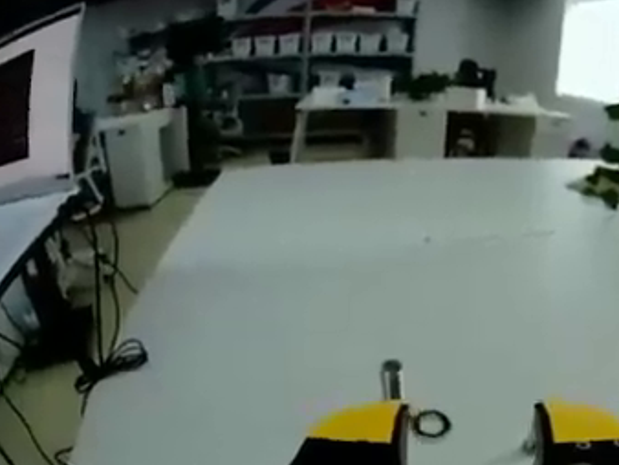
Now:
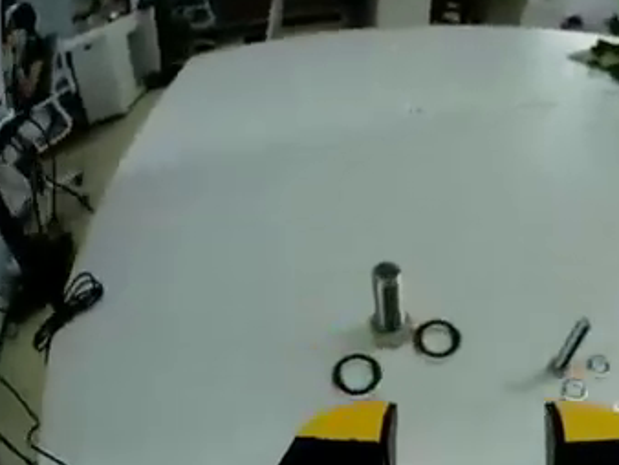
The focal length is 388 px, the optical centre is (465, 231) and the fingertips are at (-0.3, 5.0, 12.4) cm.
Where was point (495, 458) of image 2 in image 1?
out of view
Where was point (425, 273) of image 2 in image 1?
[426, 370]
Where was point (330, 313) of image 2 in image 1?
[345, 399]
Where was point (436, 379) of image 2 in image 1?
[430, 456]
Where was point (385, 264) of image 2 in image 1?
[391, 361]
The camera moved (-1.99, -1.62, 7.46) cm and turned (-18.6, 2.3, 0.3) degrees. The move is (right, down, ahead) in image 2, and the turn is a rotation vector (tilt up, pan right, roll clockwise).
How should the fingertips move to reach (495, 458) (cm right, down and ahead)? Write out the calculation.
Same point in image 1: out of view, so can't triangulate
Estimated depth: about 21.7 cm
Right of the camera: about 1.9 cm
Down from the camera: about 14.5 cm
From the fingertips = (right, down, depth) - fingertips = (1.9, 14.5, 21.7) - (-0.3, 5.0, 12.4) = (2.2, 9.5, 9.3) cm
If I closed now, would that point be between the fingertips? no
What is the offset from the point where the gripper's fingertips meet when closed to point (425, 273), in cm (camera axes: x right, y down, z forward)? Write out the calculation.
Same point in image 1: (426, 370)
Lens distortion: too large to triangulate
Estimated depth: about 32.9 cm
Right of the camera = (x - centre x) * depth / focal length = (425 - 465) * 32.9 / 388 = -3.4 cm
Down from the camera = (y - centre y) * depth / focal length = (273 - 231) * 32.9 / 388 = 3.6 cm
From the fingertips = (right, down, depth) - fingertips = (-3.4, 3.6, 32.9) - (-0.3, 5.0, 12.4) = (-3.1, -1.4, 20.5) cm
If I closed now, would that point be between the fingertips? no
